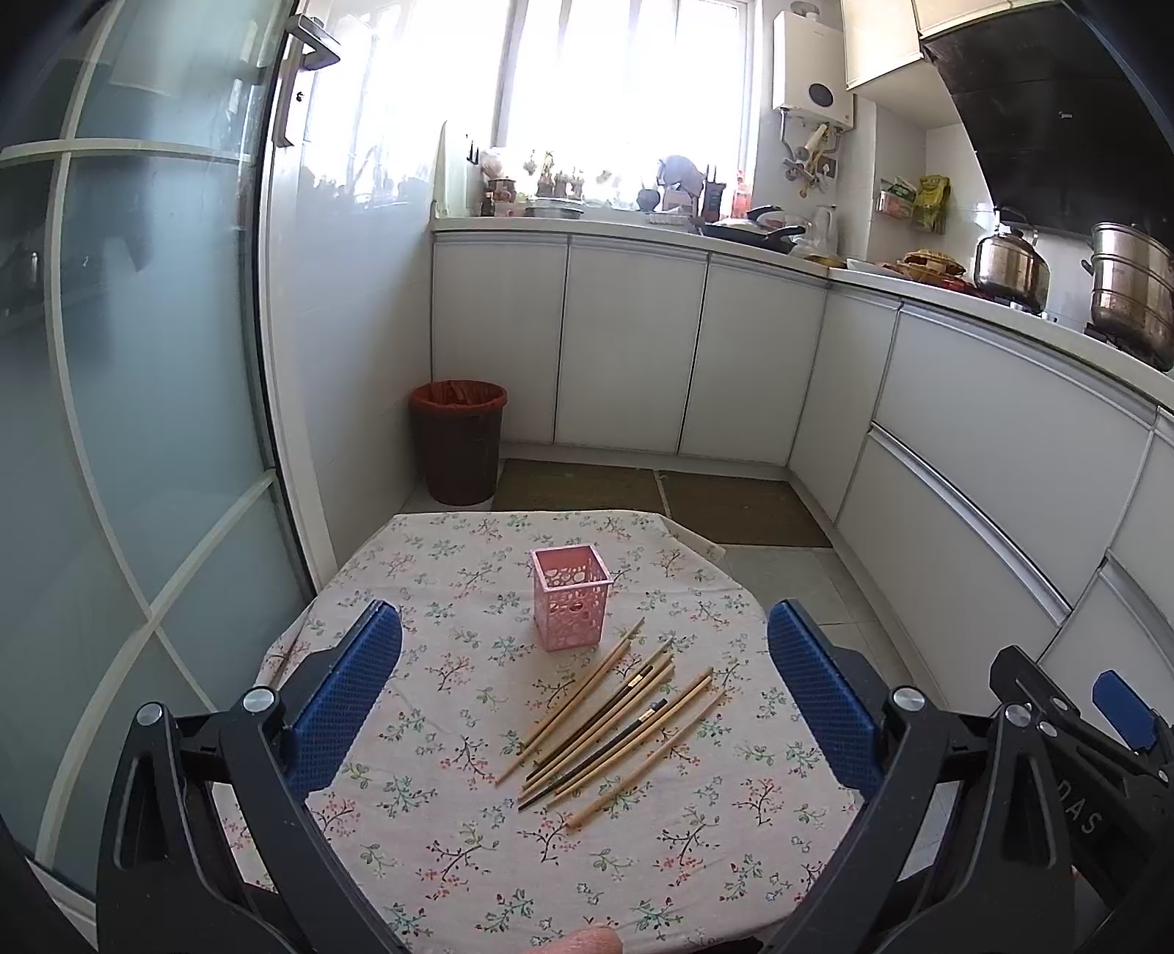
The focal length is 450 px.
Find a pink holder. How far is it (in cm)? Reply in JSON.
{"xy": [571, 599], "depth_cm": 48.3}
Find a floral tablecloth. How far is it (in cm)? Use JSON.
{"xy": [456, 830], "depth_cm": 29.9}
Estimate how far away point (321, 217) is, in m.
0.59
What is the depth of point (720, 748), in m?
0.40
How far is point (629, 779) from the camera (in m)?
0.36
